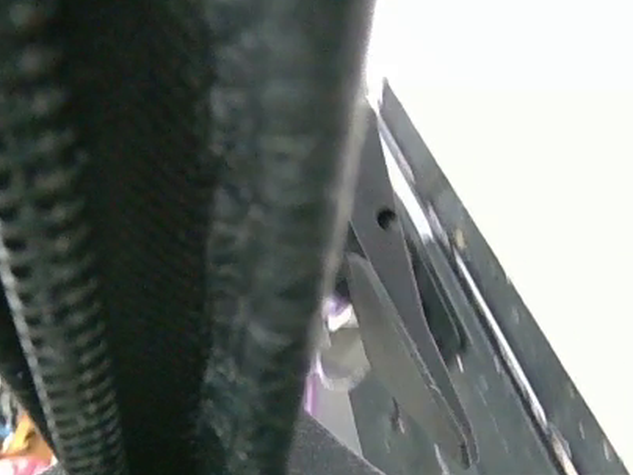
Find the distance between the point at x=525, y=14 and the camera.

49.8 centimeters

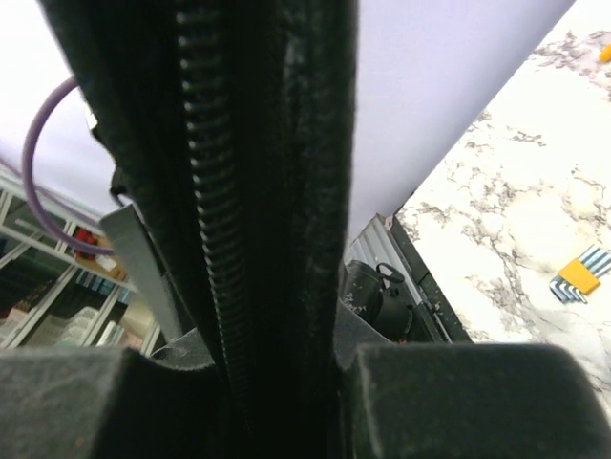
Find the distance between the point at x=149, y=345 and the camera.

231.3 centimeters

